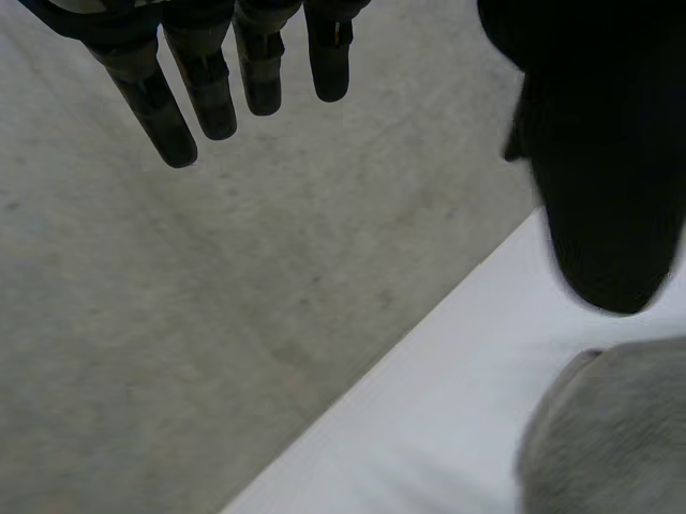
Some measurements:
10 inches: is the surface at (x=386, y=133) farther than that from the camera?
Yes
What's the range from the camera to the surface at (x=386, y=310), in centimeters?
Approximately 71 centimeters
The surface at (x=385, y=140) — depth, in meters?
Approximately 0.75 meters
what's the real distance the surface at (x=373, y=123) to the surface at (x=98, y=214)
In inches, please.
Approximately 18 inches
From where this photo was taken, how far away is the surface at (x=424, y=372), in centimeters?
Approximately 54 centimeters
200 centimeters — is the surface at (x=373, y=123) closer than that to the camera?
Yes
